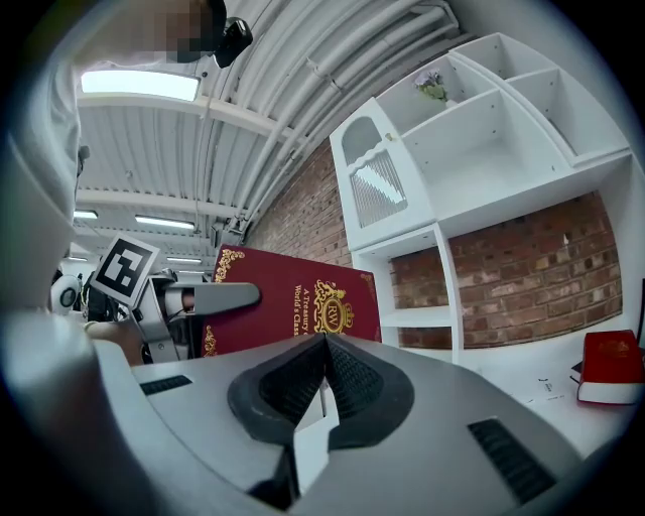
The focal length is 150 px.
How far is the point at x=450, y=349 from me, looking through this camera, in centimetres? 43.8
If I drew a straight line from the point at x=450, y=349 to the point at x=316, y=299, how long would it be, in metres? 0.622
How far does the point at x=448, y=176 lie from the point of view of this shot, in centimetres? 47.5
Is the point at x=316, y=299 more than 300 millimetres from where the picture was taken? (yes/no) no
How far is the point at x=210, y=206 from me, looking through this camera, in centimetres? 238.9
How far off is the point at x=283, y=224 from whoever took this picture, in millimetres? 1796
